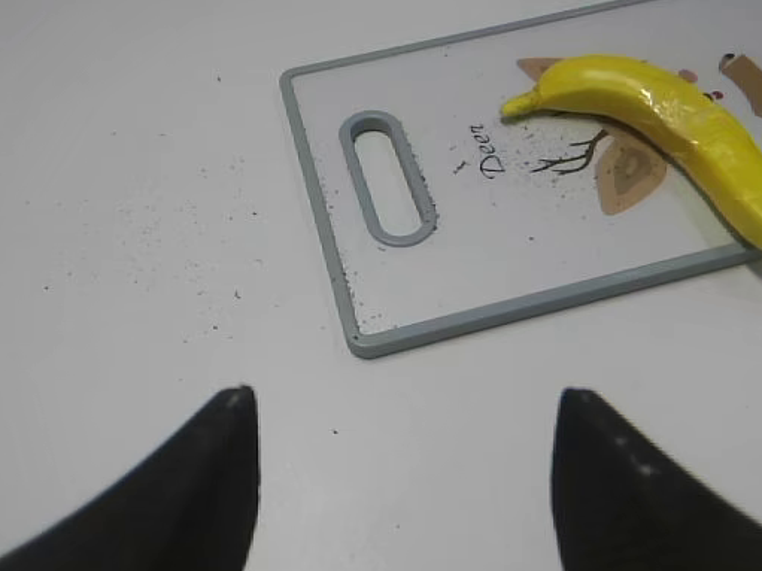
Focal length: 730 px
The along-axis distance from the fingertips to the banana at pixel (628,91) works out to 331 mm.
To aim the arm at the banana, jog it 133 mm right and 8 mm up.
